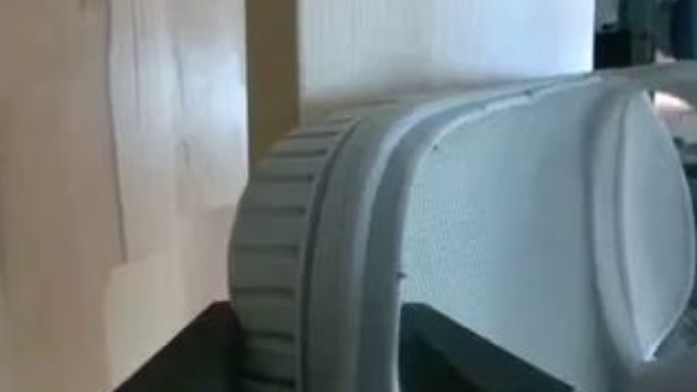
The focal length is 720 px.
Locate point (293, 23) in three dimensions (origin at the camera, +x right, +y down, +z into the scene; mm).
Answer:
(-10, -30, 127)

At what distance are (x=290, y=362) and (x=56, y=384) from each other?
0.650ft

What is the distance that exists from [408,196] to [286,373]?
0.03 meters

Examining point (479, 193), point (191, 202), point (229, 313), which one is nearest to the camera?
point (229, 313)

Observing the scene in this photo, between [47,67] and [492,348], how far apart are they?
212 mm

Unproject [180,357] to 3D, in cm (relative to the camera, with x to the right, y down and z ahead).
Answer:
(-1.9, 1.8, 8.0)

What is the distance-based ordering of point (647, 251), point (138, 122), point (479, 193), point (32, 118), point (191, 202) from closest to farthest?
1. point (479, 193)
2. point (647, 251)
3. point (32, 118)
4. point (138, 122)
5. point (191, 202)

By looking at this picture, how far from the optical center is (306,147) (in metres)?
0.11

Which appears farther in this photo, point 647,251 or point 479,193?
point 647,251

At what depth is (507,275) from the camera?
0.549 ft

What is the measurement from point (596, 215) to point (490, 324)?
0.196 feet

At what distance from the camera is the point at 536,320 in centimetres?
17.8

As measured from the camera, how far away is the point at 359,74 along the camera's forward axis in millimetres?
145

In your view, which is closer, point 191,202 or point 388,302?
point 388,302

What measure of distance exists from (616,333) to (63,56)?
20.5 cm

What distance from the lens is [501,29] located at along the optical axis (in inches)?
8.20

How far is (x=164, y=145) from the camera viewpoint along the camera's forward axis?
0.30 m

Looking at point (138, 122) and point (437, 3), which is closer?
point (437, 3)

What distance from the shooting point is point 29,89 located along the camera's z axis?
244 millimetres

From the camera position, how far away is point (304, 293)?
97mm

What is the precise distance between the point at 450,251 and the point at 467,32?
0.225 ft

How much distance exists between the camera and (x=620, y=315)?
0.21 meters

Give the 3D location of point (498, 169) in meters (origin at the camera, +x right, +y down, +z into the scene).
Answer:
(0.032, -0.006, 0.162)
